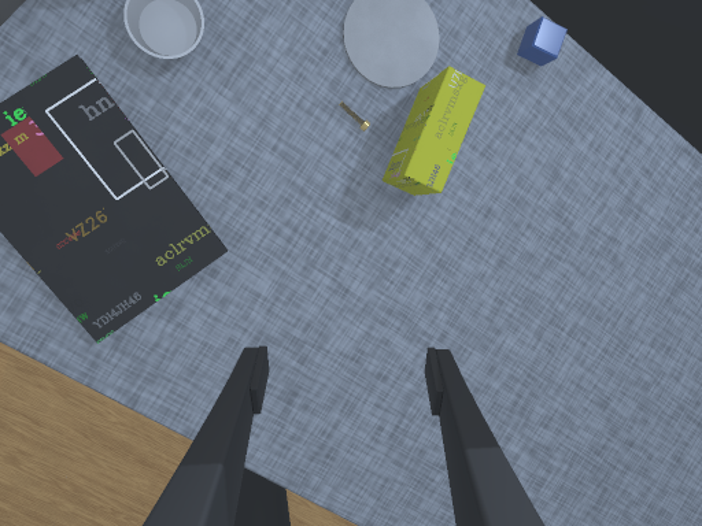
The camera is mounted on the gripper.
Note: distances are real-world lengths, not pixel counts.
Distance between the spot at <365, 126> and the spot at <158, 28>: 0.184 metres
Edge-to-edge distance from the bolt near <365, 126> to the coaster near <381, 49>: 0.029 metres
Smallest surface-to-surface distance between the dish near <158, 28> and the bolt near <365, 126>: 0.121 metres
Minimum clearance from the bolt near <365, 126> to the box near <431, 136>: 0.030 metres
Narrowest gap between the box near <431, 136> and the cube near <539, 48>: 0.079 metres
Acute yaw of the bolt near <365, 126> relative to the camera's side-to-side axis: 40°
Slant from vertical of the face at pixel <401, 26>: 90°
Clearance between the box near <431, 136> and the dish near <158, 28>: 0.182 metres
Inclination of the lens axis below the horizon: 77°
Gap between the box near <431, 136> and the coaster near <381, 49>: 0.006 metres
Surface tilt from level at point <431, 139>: 0°
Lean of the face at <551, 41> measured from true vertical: 90°
